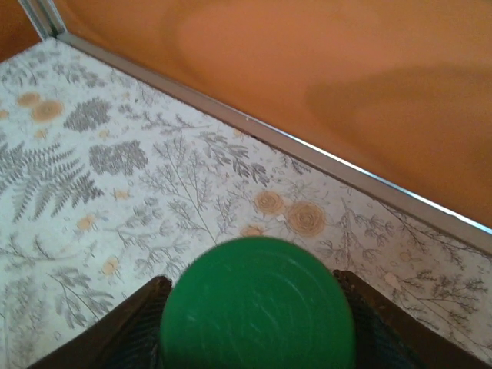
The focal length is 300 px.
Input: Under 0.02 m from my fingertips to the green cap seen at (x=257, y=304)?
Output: No
